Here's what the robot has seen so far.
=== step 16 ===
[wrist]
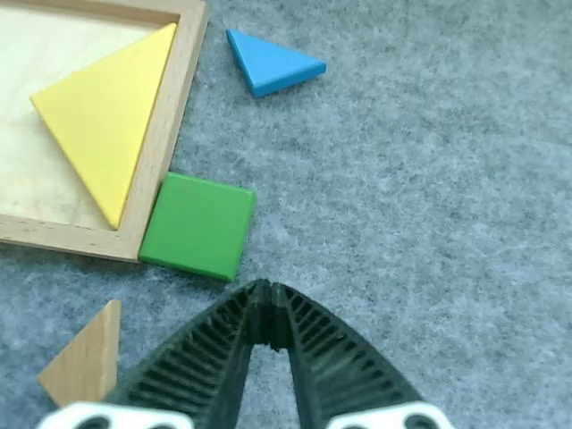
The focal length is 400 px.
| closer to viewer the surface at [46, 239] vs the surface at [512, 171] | the surface at [46, 239] |
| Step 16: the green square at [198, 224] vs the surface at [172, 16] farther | the surface at [172, 16] |
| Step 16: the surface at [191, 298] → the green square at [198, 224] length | 2.8 centimeters |
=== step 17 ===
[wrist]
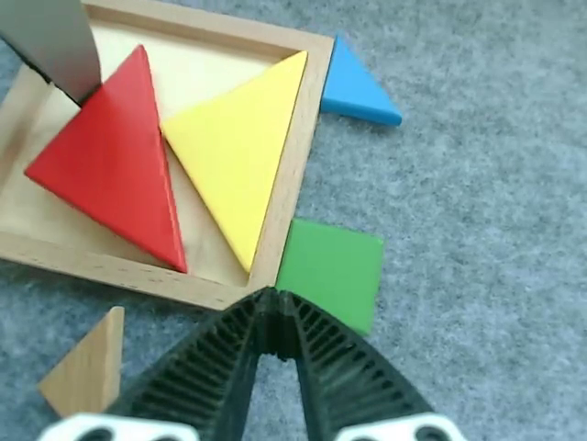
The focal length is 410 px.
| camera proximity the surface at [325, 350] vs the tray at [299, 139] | the surface at [325, 350] |
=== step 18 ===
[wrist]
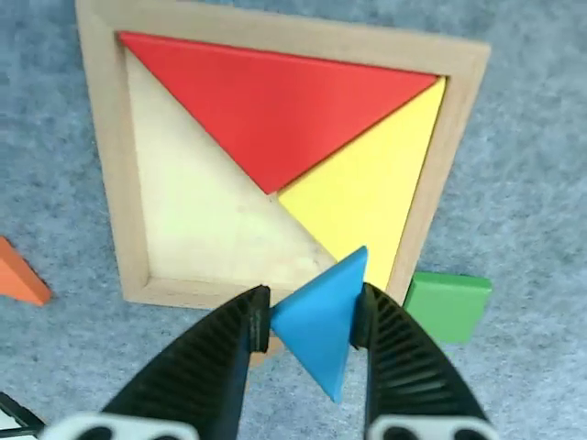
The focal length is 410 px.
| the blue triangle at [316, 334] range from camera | 12.0 centimeters |
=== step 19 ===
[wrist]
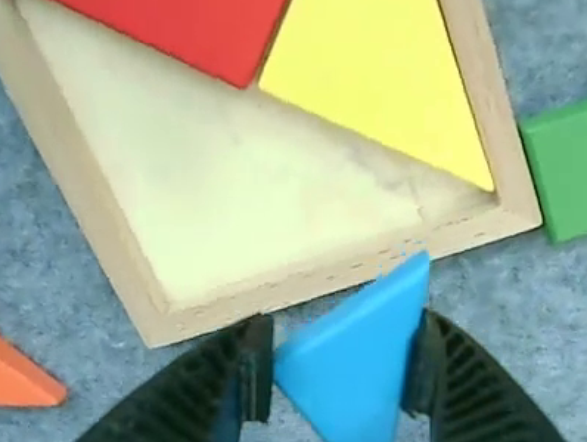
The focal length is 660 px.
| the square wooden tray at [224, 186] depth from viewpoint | 19.0 centimeters |
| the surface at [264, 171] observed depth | 18.7 centimeters |
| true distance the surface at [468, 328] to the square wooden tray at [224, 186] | 8.5 centimeters |
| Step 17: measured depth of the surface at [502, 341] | 15.2 centimeters |
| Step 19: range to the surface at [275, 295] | 20.0 centimeters |
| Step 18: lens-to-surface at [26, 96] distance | 14.2 centimeters |
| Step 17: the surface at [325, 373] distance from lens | 8.5 centimeters |
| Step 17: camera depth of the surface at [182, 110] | 17.3 centimeters |
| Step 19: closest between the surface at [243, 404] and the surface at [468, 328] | the surface at [243, 404] |
